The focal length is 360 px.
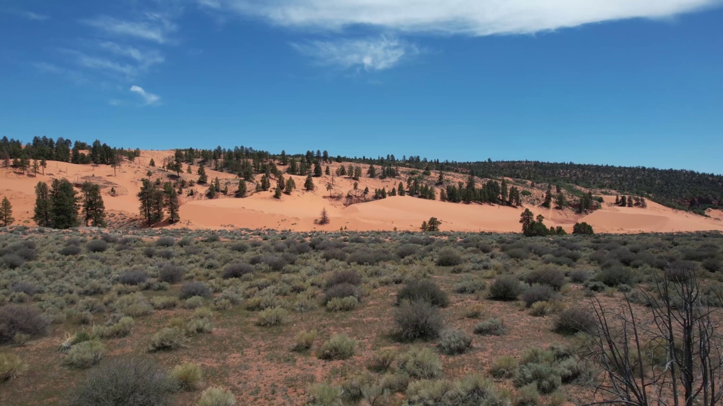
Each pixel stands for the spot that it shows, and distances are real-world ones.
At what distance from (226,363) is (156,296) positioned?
6533mm

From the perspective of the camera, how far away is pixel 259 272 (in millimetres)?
17244

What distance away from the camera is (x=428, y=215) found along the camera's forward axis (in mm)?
80286

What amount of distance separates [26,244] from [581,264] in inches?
1214

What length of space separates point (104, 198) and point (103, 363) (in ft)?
281

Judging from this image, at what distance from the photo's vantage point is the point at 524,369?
6773 millimetres

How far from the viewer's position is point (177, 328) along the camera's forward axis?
9.26 metres

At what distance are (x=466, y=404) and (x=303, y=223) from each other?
6157cm

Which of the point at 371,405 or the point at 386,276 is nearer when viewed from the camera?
the point at 371,405

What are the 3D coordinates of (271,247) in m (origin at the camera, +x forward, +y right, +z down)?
(25.25, -6.40, 3.14)

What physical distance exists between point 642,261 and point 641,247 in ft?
18.0

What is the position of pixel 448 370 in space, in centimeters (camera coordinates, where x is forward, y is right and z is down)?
(730, 176, 341)

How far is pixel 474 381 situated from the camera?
245 inches

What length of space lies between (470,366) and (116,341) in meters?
8.65

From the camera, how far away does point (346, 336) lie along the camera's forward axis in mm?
8674

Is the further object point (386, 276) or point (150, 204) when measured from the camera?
point (150, 204)

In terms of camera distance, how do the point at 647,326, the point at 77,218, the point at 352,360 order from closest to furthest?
1. the point at 352,360
2. the point at 647,326
3. the point at 77,218

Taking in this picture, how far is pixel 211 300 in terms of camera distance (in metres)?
12.6

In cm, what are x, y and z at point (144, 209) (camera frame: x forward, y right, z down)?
(6236, -3815, 128)

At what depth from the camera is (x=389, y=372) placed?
7221mm

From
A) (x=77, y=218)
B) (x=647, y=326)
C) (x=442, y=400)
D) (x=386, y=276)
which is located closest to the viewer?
(x=442, y=400)

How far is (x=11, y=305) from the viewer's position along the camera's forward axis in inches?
380

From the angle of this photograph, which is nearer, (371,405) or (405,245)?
(371,405)
